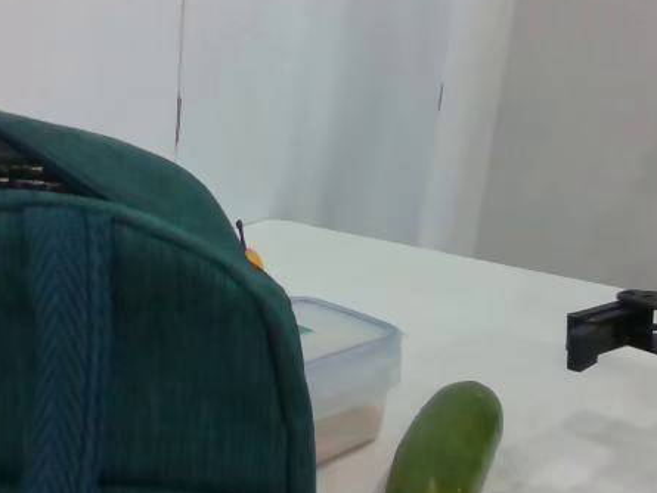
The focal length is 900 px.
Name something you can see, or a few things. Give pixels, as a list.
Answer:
- lunch box [343,378]
- bag [49,397]

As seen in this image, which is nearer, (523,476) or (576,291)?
(523,476)

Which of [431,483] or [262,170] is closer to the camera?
[431,483]

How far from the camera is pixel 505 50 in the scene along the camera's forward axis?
1630mm

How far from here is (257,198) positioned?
0.987m

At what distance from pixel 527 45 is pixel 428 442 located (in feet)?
4.235

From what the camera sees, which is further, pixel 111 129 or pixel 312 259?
pixel 312 259

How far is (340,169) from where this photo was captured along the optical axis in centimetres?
115.6

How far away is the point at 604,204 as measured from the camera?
1598mm

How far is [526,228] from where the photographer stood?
165.5 cm

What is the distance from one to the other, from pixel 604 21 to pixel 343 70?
658 mm

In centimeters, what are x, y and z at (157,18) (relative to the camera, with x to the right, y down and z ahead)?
(-14.5, -19.4, 76.9)

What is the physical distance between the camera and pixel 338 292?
79.0cm

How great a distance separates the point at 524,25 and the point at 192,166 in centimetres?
93.7

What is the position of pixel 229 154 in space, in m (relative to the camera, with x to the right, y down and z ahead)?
(-0.101, -0.094, 0.918)

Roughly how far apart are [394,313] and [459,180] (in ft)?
2.837

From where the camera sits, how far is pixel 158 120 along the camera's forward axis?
802 mm

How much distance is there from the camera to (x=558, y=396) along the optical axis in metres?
0.624
